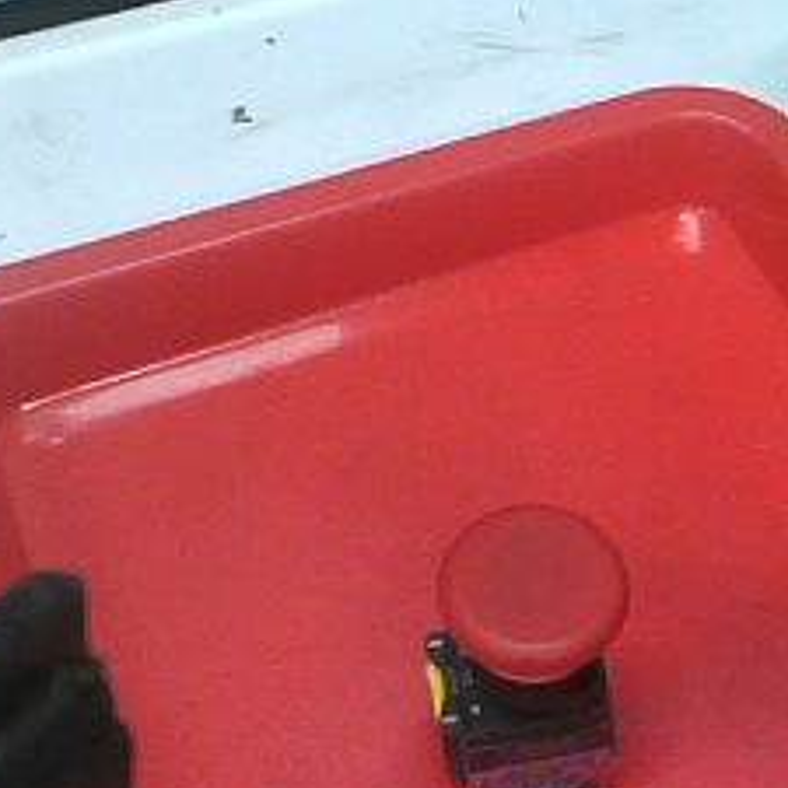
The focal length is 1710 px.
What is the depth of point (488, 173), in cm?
48.2
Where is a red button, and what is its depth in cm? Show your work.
Location: (534, 583)
Edges: (439, 593), (625, 593)
Size in pixels = 625 - 439 = 186 px
True size ~ 3.7 cm
Distance from the camera = focal length * true size / size in pixels = 1710 * 3.7 / 186 = 34.0 cm
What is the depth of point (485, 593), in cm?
33.8
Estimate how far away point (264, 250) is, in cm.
46.3
